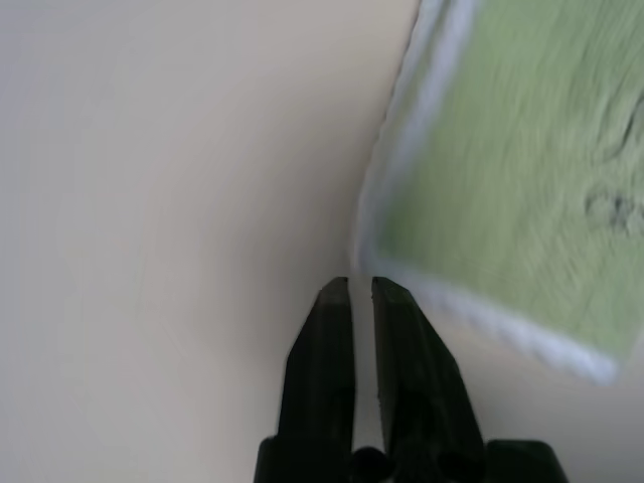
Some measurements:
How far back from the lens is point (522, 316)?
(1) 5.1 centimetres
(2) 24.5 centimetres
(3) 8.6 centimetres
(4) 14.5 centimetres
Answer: (4)
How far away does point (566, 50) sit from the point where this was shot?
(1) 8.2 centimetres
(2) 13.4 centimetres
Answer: (2)
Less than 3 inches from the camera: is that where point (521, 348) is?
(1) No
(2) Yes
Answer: (1)
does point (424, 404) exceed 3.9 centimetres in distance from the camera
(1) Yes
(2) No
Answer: (1)
